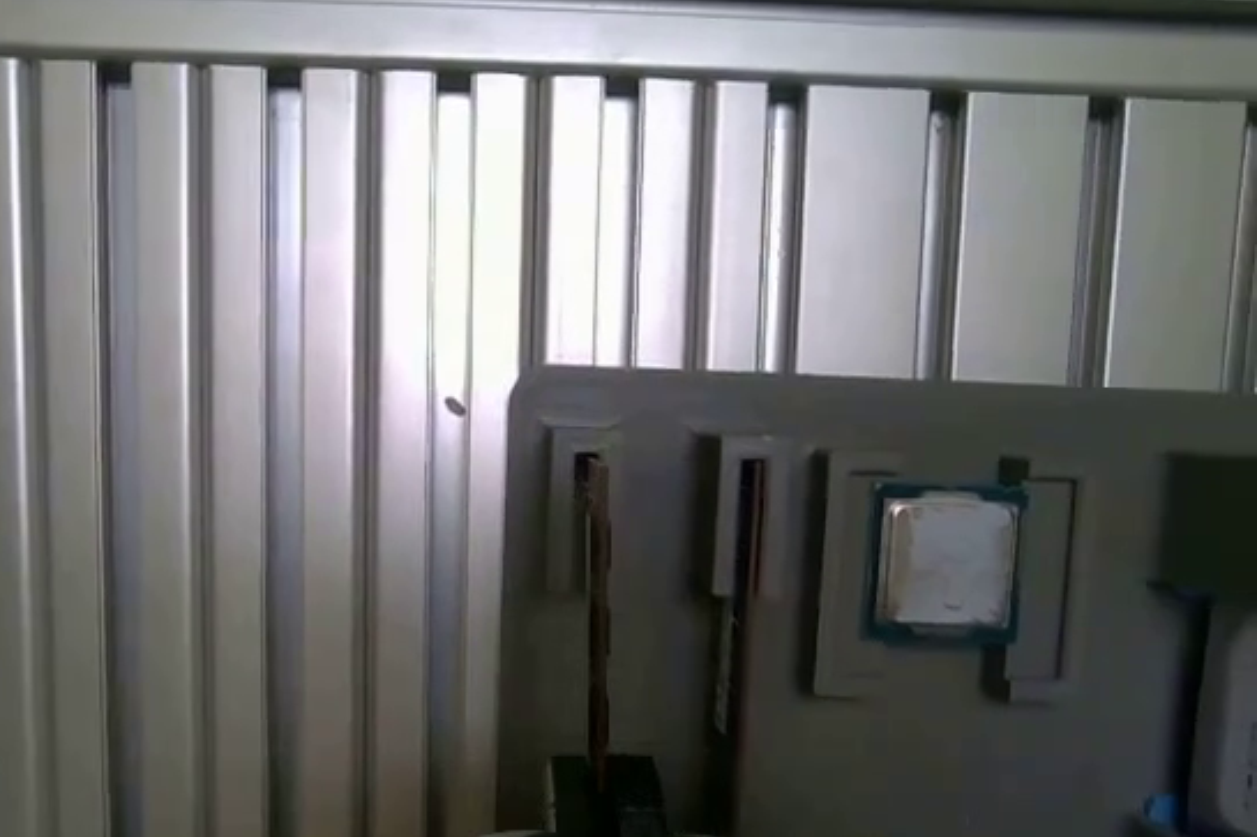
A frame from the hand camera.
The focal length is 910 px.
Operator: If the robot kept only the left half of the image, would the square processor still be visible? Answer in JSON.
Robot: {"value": "no"}
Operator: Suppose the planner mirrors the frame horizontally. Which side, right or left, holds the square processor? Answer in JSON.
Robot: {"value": "left"}
